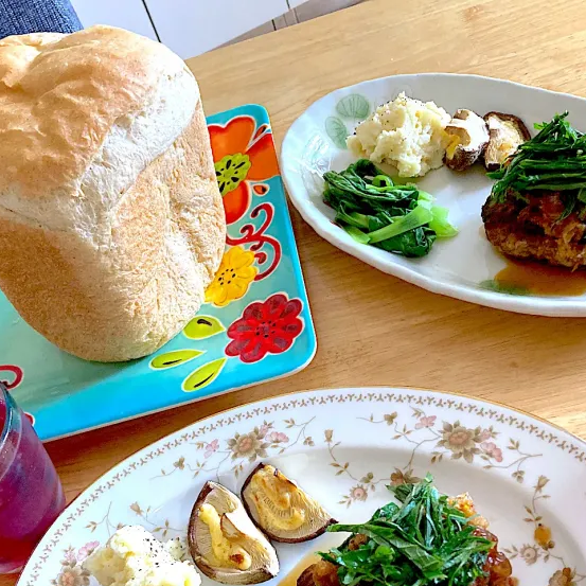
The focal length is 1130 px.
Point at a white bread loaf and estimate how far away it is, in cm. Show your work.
Pixel: (88, 185)
Edge pixels: (31, 36), (145, 354)
Span in pixels = √((145 - 31)² + (354 - 36)²) = 338 px
Physical span ≈ 16.3 cm
Distance from the camera = focal length × physical span / span in pixels = 1130 × 16.3 / 338 = 54.5 cm
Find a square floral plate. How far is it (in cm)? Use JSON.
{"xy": [179, 369], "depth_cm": 57.1}
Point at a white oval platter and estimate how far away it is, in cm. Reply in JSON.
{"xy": [472, 255], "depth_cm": 59.8}
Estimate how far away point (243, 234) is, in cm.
63.4
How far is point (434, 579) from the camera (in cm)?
43.5
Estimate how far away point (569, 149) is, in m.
0.57
